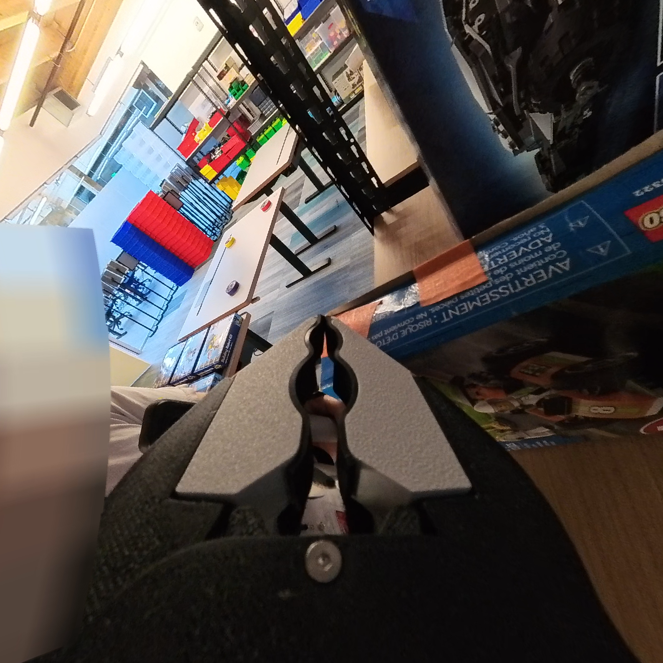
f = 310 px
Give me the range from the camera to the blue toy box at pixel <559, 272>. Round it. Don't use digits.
ten centimetres
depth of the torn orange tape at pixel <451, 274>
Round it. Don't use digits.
thirteen centimetres
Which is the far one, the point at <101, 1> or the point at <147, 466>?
the point at <101, 1>
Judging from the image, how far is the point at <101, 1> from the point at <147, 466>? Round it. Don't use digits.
seven hundred twenty-eight centimetres
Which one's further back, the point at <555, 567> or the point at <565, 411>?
the point at <565, 411>
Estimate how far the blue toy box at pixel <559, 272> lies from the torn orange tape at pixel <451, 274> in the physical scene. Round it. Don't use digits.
four centimetres
